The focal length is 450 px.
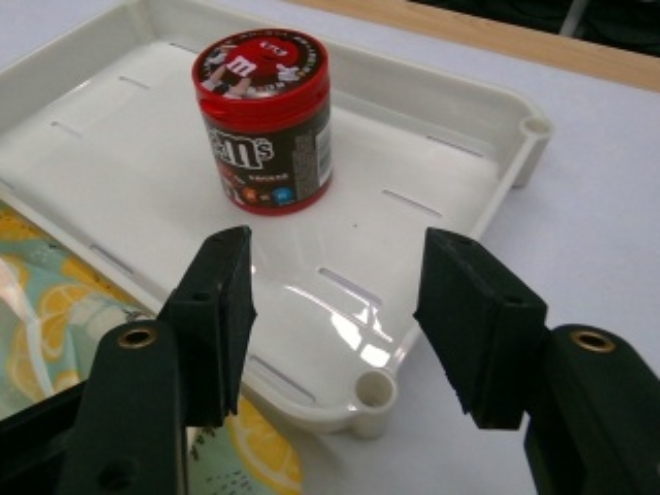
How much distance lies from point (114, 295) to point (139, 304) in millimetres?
13

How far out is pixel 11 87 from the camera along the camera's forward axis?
289 mm

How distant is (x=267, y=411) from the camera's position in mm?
185

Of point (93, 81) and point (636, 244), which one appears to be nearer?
point (636, 244)

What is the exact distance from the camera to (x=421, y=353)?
0.662 feet

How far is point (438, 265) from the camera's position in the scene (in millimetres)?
96

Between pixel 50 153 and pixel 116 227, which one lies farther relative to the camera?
pixel 50 153

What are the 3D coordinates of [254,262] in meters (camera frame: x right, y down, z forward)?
(-0.039, 0.008, 0.229)

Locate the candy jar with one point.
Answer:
(267, 118)

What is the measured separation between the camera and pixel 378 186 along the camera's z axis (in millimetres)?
258

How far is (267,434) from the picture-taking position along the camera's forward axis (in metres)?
0.15

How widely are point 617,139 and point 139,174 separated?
291 mm

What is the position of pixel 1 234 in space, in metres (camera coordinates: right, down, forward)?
(-0.157, -0.006, 0.202)

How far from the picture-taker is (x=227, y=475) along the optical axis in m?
0.14

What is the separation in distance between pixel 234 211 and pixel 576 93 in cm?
23.8

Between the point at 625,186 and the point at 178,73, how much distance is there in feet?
1.00

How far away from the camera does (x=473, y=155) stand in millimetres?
271
